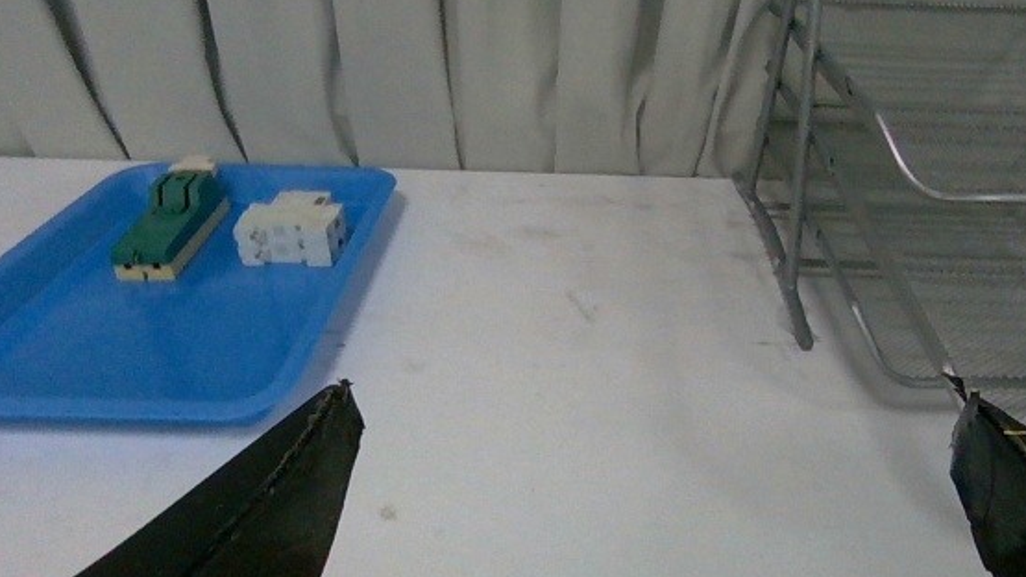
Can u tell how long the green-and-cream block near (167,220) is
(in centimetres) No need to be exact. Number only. 11
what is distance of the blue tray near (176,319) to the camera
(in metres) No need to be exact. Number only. 0.53
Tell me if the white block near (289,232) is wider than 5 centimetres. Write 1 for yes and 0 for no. 1
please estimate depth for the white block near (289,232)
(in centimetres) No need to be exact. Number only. 57
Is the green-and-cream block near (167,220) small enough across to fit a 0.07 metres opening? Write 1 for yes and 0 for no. 1
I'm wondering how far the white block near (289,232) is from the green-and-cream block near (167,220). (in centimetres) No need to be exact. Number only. 10
